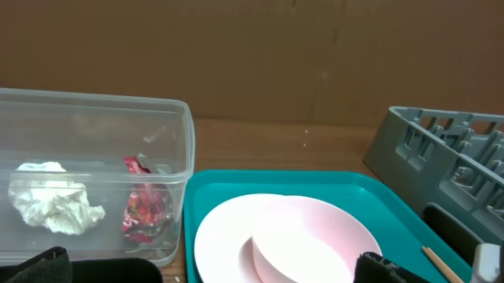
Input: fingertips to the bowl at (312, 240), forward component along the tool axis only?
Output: 17.8 cm more.
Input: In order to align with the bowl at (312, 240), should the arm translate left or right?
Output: Going by the photo, right.
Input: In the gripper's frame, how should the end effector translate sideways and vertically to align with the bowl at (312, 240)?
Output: Shift 10.5 cm to the right and 14.6 cm down.
